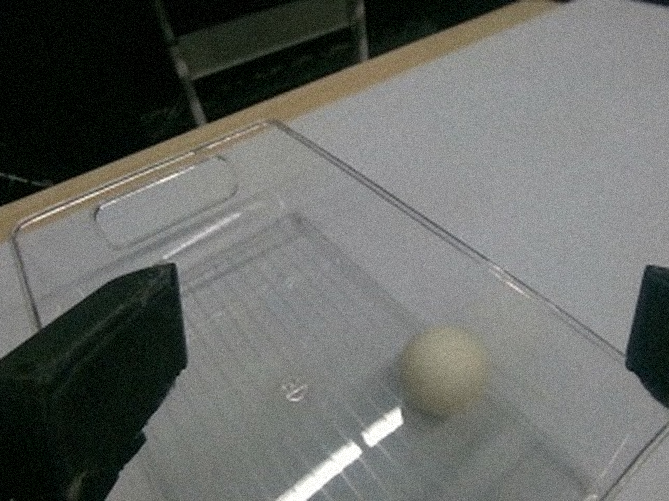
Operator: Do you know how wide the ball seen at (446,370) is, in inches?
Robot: 1.5 inches
